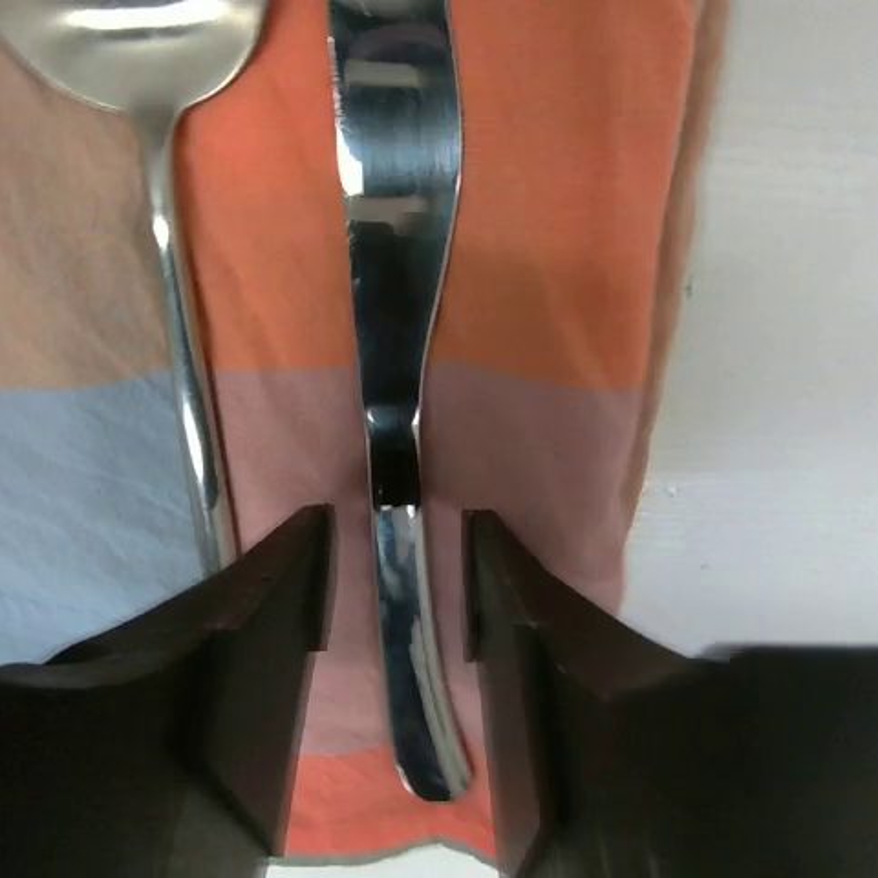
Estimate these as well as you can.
### Does the polished steel spoon at [141, 59] sit on the left-hand side of the gripper in this picture? Return a boolean.
true

### Does the TCP fall short of the polished steel spoon at [141, 59] after 2 cm along its heading? Return a boolean.
true

